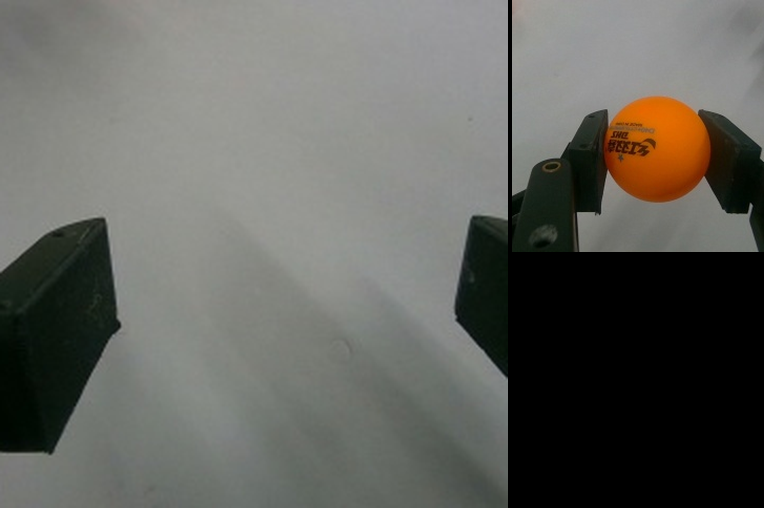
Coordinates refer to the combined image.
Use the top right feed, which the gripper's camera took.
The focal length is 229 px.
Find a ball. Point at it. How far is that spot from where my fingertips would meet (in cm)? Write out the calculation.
Where the fingertips would meet: at (649, 130), depth ≈ 11.2 cm
Ball: at (657, 147), depth ≈ 8.0 cm
Forward = object depth − fingertip depth = 8.0 − 11.2 = -3.2 cm
Right of the fingertips ≈ 0.0 cm
Down from the fingertips ≈ 0.6 cm
Total distance = √(forward² + right² + down²) = √((-3.2)² + 0.0² + 0.6²) = 3.3 cm
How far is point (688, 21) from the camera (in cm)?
24.4
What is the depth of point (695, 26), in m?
0.242
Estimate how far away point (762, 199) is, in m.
0.071
